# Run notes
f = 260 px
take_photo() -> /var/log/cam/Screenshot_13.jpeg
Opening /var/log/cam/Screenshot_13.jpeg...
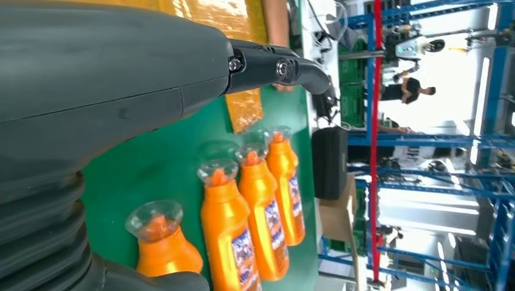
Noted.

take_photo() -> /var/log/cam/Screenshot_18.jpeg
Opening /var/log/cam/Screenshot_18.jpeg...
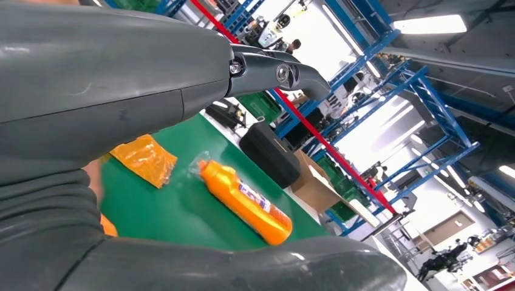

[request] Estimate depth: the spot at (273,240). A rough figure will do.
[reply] 25 in
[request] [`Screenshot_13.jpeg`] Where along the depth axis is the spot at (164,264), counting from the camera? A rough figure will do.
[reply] 12 in
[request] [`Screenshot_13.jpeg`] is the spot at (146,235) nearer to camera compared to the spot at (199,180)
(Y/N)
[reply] Y
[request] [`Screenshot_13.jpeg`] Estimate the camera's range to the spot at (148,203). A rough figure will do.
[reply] 13 in
